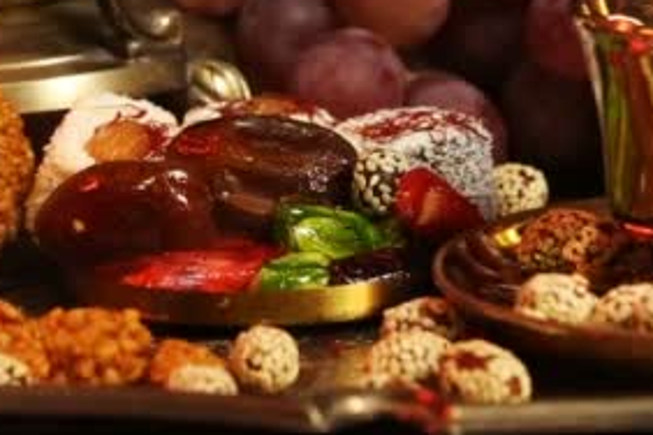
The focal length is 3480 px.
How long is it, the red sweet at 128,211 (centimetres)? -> 3.7 cm
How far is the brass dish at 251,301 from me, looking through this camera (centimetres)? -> 69.7 cm
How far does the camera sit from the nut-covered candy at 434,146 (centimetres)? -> 74.0 cm
